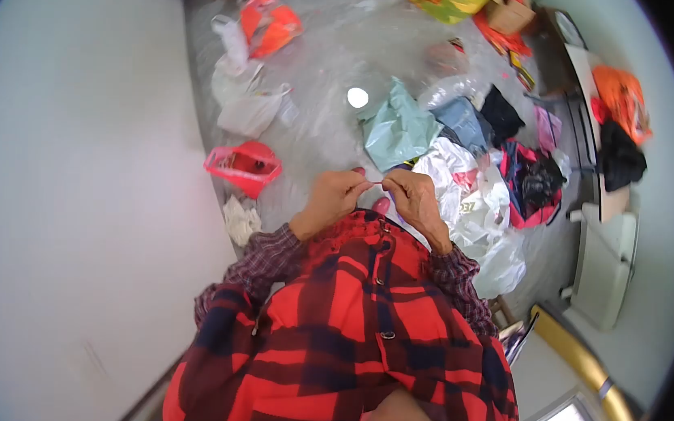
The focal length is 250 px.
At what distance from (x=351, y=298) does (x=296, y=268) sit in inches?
5.17

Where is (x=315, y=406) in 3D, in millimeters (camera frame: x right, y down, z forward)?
(-12, 136, 134)

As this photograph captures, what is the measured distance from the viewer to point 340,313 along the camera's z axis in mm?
235

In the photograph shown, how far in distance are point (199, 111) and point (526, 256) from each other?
209.1 centimetres

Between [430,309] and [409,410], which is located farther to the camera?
[430,309]

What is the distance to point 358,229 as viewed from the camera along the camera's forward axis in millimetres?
435

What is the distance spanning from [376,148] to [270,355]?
101.6 cm

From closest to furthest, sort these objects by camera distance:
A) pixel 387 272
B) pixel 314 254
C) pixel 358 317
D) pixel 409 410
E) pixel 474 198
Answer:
pixel 409 410, pixel 358 317, pixel 387 272, pixel 314 254, pixel 474 198

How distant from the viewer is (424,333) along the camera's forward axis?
0.235 meters

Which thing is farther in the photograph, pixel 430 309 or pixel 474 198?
pixel 474 198

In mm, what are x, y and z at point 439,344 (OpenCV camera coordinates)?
(112, 141, 223)

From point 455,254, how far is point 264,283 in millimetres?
299

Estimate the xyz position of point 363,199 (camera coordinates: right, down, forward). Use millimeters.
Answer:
(143, -60, 1346)

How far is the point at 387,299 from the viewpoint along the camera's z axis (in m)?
0.308

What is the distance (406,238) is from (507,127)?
117.2 centimetres

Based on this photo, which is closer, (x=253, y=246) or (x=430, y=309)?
(x=430, y=309)

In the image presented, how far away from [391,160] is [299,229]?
2.768 feet

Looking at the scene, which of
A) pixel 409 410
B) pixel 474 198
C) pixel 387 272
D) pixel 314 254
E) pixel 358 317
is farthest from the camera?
pixel 474 198

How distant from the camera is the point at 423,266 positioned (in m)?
0.416

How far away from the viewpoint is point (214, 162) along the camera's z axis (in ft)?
3.183

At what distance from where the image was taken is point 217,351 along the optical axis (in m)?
0.184

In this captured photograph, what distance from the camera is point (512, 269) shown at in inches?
39.52

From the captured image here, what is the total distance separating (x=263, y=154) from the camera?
112.0cm
